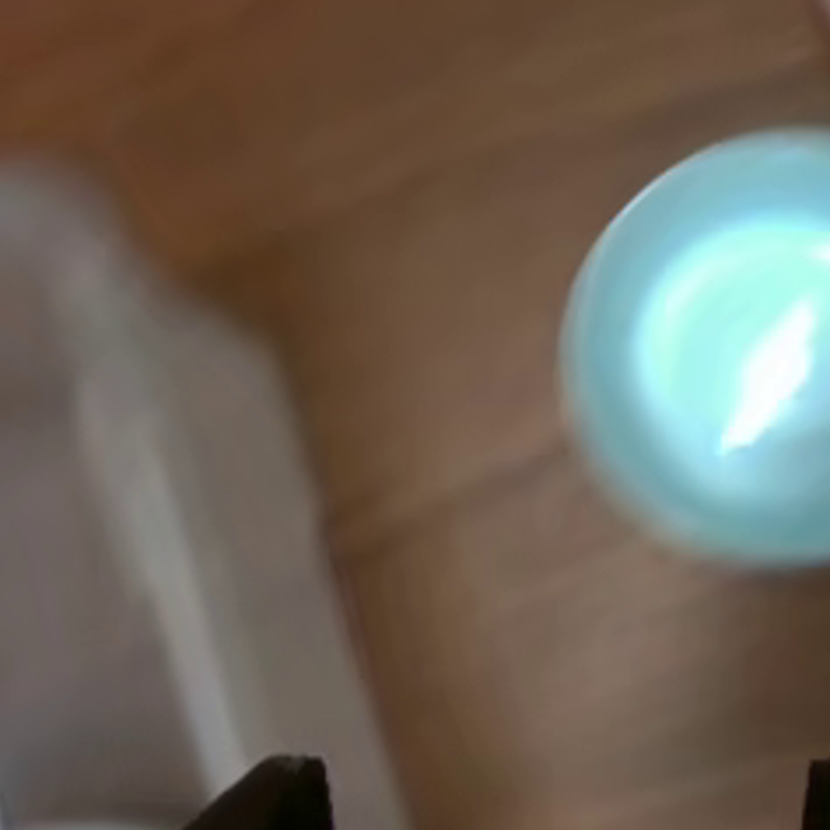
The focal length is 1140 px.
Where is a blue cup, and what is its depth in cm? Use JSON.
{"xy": [789, 313], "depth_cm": 36.1}
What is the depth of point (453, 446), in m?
0.383
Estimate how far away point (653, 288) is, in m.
0.361
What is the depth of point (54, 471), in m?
0.409
